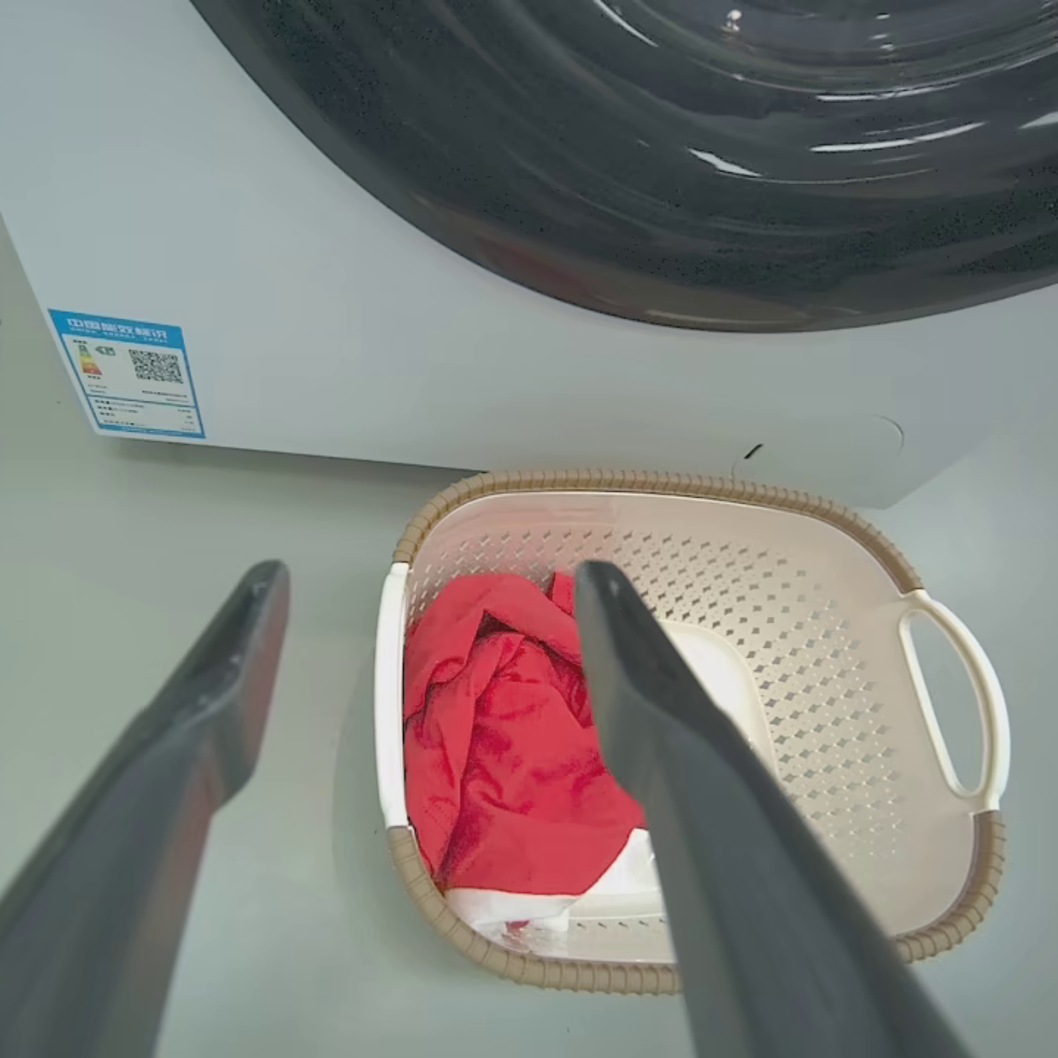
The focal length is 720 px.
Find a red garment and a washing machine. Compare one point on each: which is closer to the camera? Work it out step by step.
Red garment: at (520, 810), depth ≈ 33.8 cm
Washing machine: at (756, 240), depth ≈ 29.4 cm
Comparison: 29.4 < 33.8
Answer: washing machine
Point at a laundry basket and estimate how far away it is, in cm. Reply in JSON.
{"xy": [782, 589], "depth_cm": 44.8}
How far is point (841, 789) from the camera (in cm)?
41.7
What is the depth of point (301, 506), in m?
0.53
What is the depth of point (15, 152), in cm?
30.9
